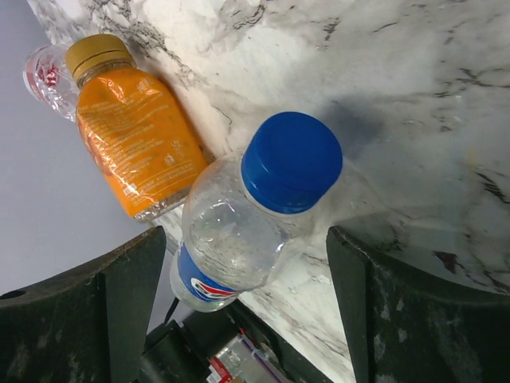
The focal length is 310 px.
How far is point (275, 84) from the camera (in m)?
0.13
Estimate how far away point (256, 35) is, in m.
0.12
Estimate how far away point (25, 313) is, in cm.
6.2
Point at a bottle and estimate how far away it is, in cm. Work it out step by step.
Pixel: (135, 128)
Opposite edges: (81, 40), (179, 203)
Apparent span = √((179 − 81)² + (203 − 40)²) = 190 px
Actual span ≈ 11.7 cm
Depth = focal length × actual span / apparent span = 310 × 11.7 / 190 = 19.1 cm
